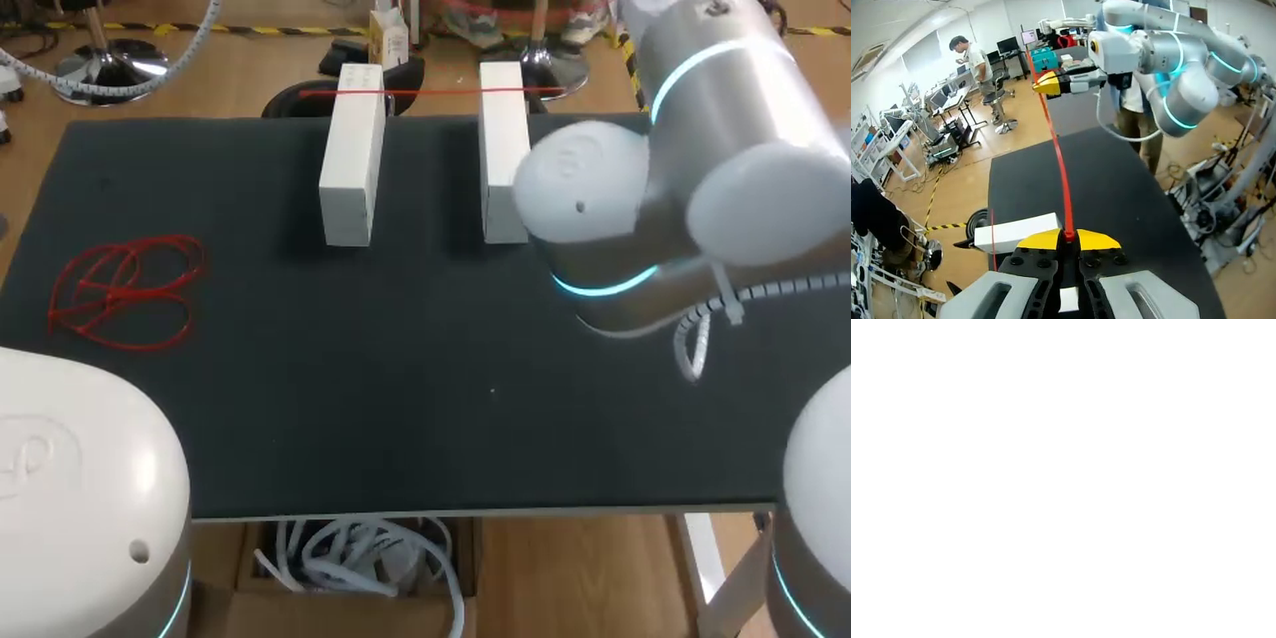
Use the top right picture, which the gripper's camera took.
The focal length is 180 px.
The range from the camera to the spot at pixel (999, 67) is thirteen feet.
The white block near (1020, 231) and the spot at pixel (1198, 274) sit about two feet from each other.
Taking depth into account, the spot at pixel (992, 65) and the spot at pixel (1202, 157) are sixteen feet apart.
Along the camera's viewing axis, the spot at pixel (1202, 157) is five feet out.
